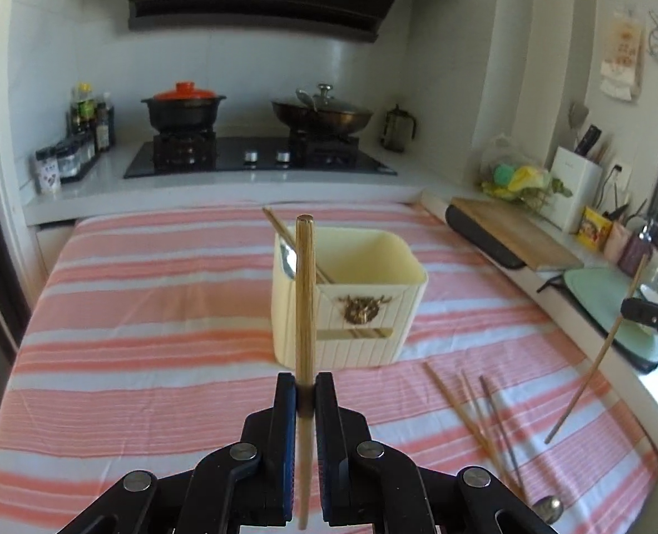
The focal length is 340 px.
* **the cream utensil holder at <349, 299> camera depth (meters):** 0.34
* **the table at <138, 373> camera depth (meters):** 0.33
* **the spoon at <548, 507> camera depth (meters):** 0.24
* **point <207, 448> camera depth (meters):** 0.28
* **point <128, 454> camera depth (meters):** 0.25
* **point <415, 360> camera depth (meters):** 0.43
